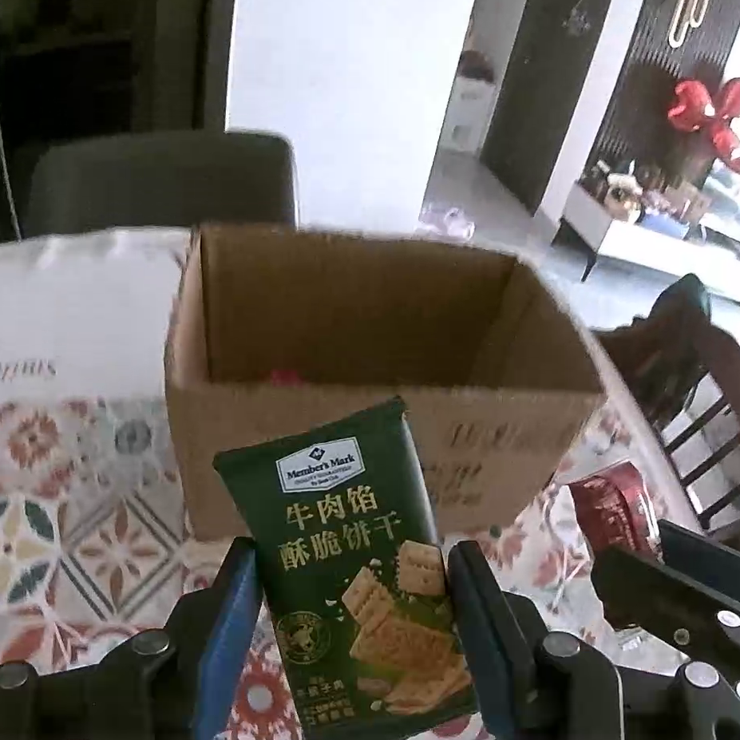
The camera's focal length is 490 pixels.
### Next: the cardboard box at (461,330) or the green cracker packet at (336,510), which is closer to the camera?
the green cracker packet

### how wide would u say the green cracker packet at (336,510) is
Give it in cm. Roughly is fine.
about 4 cm

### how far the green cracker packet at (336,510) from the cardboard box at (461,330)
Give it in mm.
about 299 mm

